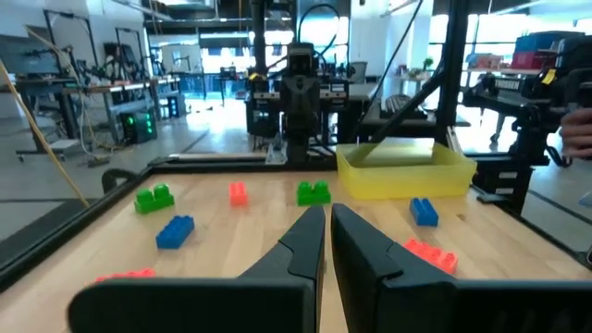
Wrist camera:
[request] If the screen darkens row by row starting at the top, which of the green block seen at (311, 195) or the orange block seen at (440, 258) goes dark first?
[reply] the green block
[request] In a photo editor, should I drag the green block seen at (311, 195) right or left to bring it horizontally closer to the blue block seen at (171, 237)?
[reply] left
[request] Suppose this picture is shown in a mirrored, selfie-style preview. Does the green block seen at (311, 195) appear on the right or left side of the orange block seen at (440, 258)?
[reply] right
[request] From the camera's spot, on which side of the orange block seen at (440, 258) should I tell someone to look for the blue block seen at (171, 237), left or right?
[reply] left
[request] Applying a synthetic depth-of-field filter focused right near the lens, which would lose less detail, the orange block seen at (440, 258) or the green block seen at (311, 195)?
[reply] the orange block
